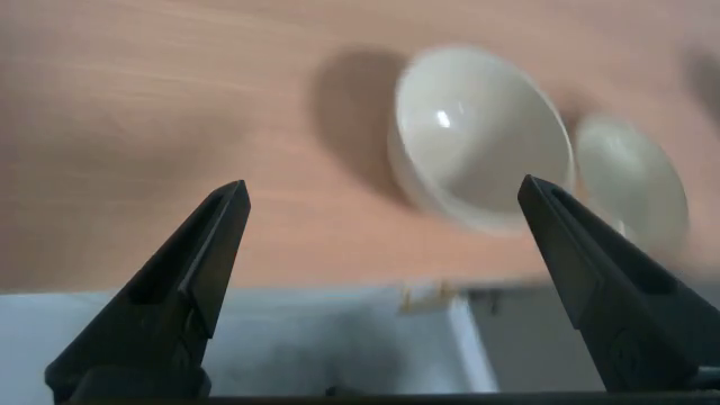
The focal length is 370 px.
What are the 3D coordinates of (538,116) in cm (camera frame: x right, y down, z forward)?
(14.4, -7.2, 29.2)

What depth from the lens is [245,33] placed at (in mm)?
292

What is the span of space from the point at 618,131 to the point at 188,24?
43.6 cm

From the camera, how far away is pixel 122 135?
0.225 m

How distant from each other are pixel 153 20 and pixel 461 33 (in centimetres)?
29.5

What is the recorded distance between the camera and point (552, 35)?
46.3cm

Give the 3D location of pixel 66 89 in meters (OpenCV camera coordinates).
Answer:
(-0.180, -0.072, 0.225)

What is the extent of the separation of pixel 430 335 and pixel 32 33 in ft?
3.463

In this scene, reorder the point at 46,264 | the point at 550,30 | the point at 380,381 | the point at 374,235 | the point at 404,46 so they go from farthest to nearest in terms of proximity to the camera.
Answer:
the point at 380,381, the point at 550,30, the point at 404,46, the point at 374,235, the point at 46,264

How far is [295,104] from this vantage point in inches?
11.00

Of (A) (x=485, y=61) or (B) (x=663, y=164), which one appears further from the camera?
(B) (x=663, y=164)

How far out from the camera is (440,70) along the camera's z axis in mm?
272

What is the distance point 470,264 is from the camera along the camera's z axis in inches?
10.75

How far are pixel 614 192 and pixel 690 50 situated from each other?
454 mm

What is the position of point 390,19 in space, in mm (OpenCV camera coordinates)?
(32, -184, 361)

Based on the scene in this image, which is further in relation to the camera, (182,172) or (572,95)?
(572,95)

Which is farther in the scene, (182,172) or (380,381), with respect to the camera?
(380,381)

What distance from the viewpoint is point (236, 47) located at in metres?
0.282

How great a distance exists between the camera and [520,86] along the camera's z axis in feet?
0.957

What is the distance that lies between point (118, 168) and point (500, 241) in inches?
10.63

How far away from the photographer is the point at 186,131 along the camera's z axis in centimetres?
24.1

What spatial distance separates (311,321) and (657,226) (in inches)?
30.95

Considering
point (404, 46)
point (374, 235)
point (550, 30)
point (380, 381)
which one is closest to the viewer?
point (374, 235)
